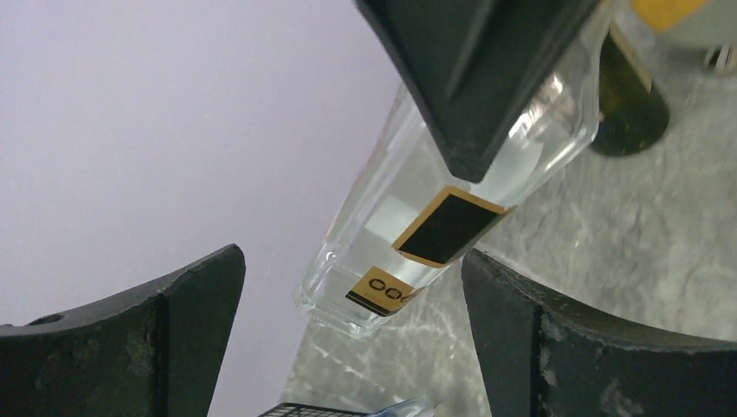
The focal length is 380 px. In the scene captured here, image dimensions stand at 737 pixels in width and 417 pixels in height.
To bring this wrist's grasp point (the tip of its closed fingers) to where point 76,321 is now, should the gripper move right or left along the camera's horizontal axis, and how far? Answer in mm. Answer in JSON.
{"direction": "left", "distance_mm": 51}

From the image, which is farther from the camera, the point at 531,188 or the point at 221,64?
the point at 221,64

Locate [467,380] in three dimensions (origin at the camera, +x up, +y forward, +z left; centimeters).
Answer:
(-17.8, 39.2, -10.5)

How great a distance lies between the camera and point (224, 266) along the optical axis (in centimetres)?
12.8

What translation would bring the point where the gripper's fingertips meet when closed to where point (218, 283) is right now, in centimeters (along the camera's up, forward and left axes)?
(-0.6, -2.7, 4.3)

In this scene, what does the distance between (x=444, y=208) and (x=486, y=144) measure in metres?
0.041

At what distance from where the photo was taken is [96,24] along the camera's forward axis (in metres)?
0.540

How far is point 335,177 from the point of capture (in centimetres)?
73.8

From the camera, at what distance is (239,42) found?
0.647 m

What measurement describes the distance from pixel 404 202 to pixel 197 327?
0.098 meters

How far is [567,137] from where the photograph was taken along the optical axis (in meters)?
0.145

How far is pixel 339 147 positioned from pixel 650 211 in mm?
534

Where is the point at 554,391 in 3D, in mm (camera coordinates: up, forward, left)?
(-38, 78, -39)

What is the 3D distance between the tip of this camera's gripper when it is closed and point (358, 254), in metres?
0.050

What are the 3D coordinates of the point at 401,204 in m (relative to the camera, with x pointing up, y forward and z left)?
(0.003, 0.172, -0.016)

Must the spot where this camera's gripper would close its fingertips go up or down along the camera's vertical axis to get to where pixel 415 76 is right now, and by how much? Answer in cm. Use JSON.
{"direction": "up", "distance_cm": 6.1}

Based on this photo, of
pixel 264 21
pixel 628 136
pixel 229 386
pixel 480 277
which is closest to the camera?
pixel 480 277

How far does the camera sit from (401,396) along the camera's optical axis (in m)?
0.450

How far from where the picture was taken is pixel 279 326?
26.42 inches

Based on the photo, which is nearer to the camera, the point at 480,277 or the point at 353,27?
the point at 480,277

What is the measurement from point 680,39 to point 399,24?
11.98 inches

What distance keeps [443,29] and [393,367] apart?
1.481ft

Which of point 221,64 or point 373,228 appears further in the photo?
point 221,64

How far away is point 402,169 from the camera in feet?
0.528

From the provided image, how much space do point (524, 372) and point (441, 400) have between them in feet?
1.172

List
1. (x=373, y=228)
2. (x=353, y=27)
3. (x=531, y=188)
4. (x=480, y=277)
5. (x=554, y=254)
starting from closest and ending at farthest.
(x=480, y=277)
(x=531, y=188)
(x=373, y=228)
(x=554, y=254)
(x=353, y=27)

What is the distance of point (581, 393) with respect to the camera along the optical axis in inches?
2.69
